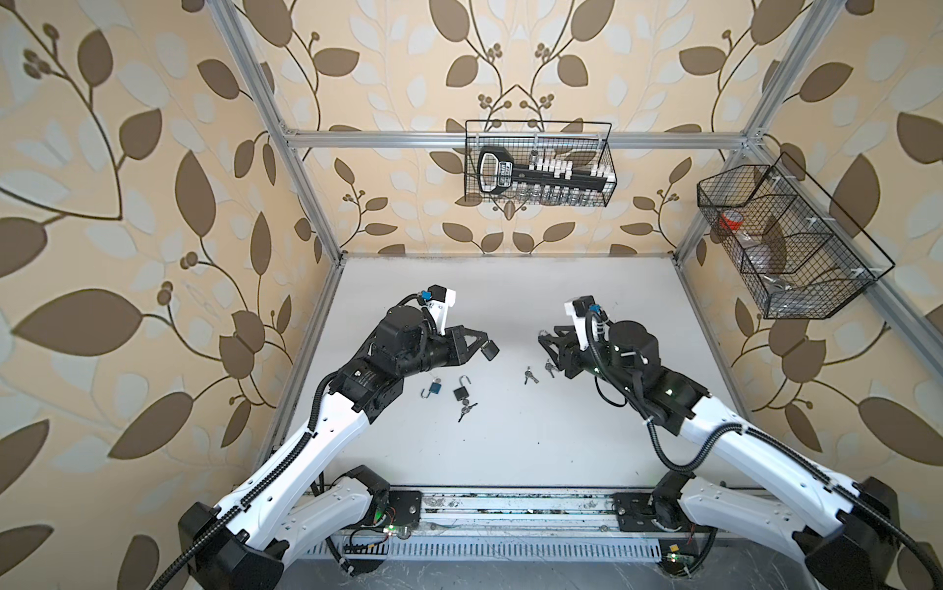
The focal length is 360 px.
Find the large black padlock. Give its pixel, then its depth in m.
(460, 394), 0.916 m
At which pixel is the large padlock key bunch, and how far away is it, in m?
(466, 407), 0.892 m
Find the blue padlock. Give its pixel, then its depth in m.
(435, 388), 0.929 m
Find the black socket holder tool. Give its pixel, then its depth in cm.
(497, 171), 85.7 cm
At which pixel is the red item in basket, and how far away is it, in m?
(731, 220), 0.899 m
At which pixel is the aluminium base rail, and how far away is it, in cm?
(425, 525), 73.6 cm
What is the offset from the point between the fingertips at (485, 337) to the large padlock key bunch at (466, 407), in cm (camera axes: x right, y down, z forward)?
-4.8, 19.8, 18.6
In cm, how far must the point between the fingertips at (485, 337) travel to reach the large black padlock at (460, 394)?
27.8
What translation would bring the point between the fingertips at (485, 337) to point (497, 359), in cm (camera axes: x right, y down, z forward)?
2.4, 4.3, -0.2
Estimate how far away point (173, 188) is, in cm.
64.1
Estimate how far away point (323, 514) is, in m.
0.54
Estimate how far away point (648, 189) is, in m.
1.06
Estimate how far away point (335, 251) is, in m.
1.25
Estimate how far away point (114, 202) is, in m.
0.54
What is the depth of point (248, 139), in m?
0.83
